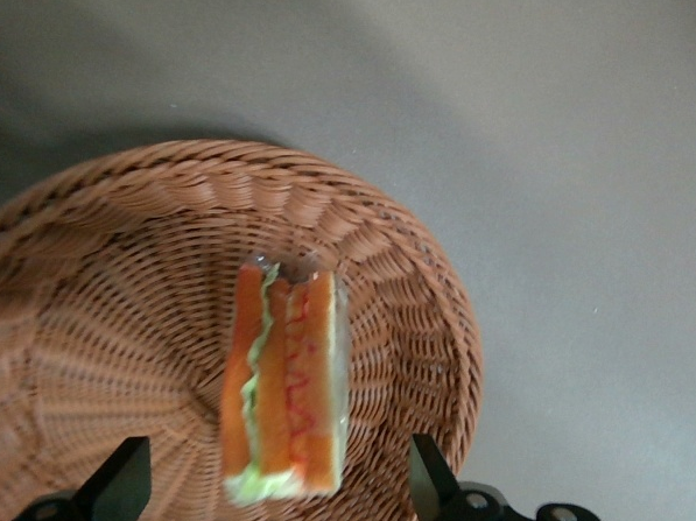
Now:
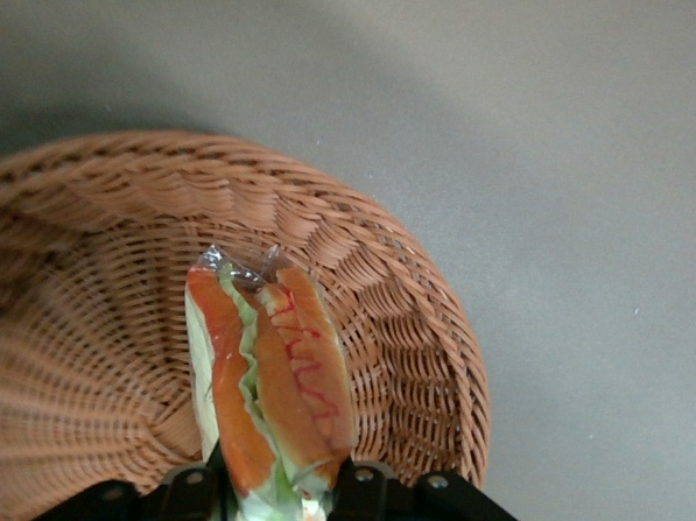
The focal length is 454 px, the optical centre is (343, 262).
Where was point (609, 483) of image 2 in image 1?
[559, 449]
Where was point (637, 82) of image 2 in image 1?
[616, 120]
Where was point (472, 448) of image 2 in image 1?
[466, 416]
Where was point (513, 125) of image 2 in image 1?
[515, 148]
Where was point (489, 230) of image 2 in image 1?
[486, 236]
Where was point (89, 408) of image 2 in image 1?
[139, 373]
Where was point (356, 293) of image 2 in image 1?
[376, 284]
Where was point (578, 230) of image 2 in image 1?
[558, 240]
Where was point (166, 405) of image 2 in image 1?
[207, 372]
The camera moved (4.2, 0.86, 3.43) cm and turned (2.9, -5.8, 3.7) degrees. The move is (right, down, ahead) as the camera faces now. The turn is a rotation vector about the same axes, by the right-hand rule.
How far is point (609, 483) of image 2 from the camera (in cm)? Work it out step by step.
Same point in image 1: (559, 449)
Lens distortion: small
Corrected for the turn = (559, 449) rotated by (-2.9, 5.8, -3.7) degrees = (638, 471)
Parallax in x = 638 − 609 = 29 px
Pixels from centre = 638 − 343 = 295 px
Depth = (focal length × move right − pixels from centre × move ahead) ÷ parallax = (454 × 4.2 − 295 × 3.43) ÷ 29 = (1906.8 − 1011.85) ÷ 29 = 894.95 ÷ 29 = 30.9 cm
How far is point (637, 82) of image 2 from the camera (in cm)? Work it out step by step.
Same point in image 1: (616, 120)
Lens distortion: small
Corrected for the turn = (616, 120) rotated by (-2.9, 5.8, -3.7) degrees = (668, 116)
Parallax in y = 116 − 82 = 34 px
Pixels from centre = 116 − 262 = -146 px
Depth = (focal length × move down − pixels from centre × move ahead) ÷ parallax = (454 × 0.86 − (-146) × 3.43) ÷ 34 = (390.44 − (-500.78)) ÷ 34 = 891.22 ÷ 34 = 26.2 cm
